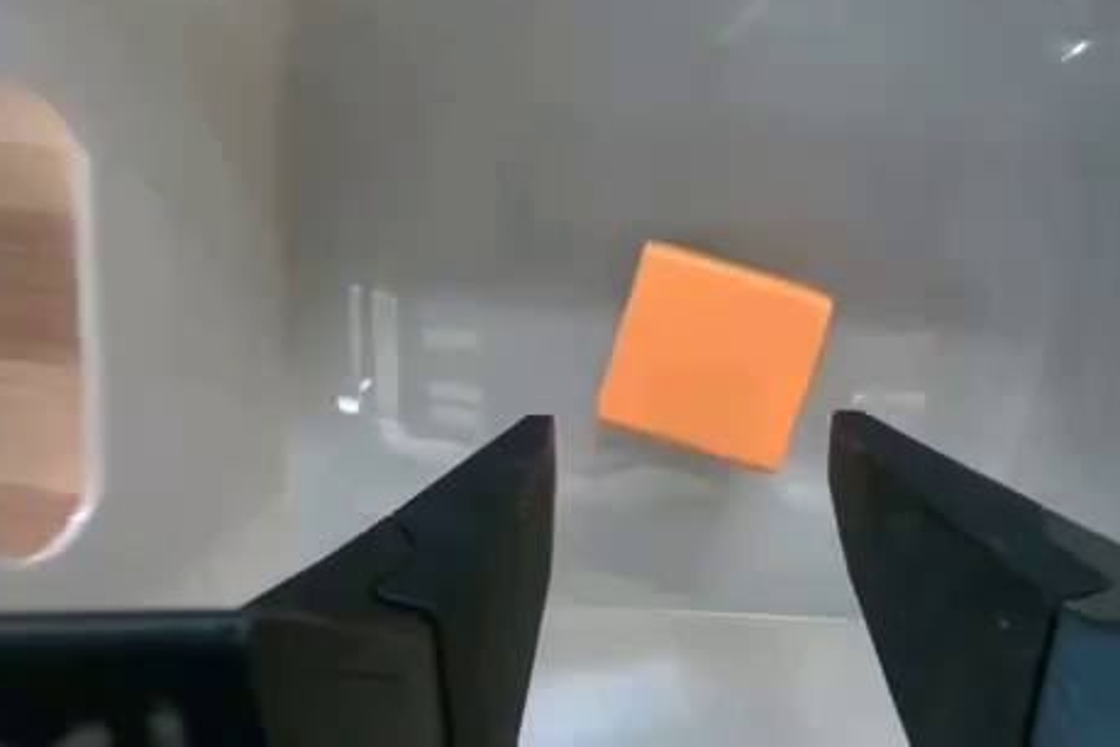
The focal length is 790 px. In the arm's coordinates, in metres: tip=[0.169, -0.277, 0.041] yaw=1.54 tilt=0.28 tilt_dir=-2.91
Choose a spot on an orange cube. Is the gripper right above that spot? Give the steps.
Orange cube: at (713, 355)
Where the gripper would land: (702, 414)
Error right in the image: about 0.002 m
Error up in the image: about 0.010 m
Image right, in the arm's axes = (cos(yaw), sin(yaw)) = (cos(1.54), sin(1.54)) = (0.031, 1.000)
Image up, in the arm's axes = (-sin(yaw), cos(yaw)) = (-1.000, 0.031)
Move = error right * image right + error up * image up = 0.002 * (0.031, 1.000) + 0.010 * (-1.000, 0.031) = (-0.010, 0.002) m
Target = tip + move = (0.169, -0.277) + (-0.010, 0.002) = (0.159, -0.275) m
Distance to move = sqrt((-0.010)^2 + 0.002^2) = 0.010 m
Lined up (within 0.02 m)? 0.010 < 0.02, so yes
